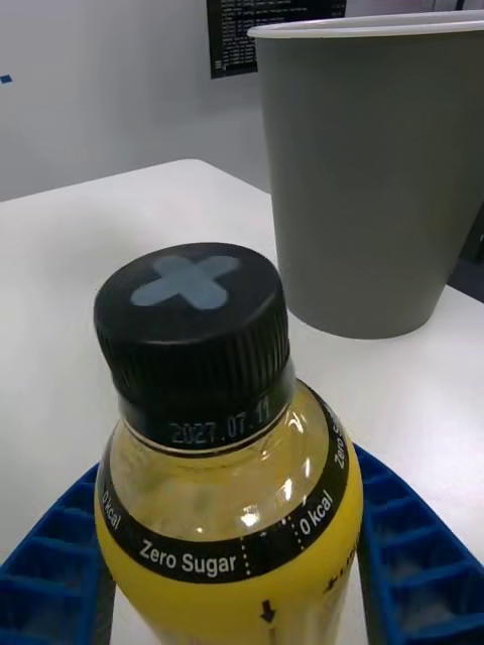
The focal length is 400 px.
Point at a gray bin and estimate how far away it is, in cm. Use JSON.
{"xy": [372, 181], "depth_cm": 26.0}
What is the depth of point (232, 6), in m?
1.195
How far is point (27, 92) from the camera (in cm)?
127.7
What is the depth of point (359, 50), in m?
0.212
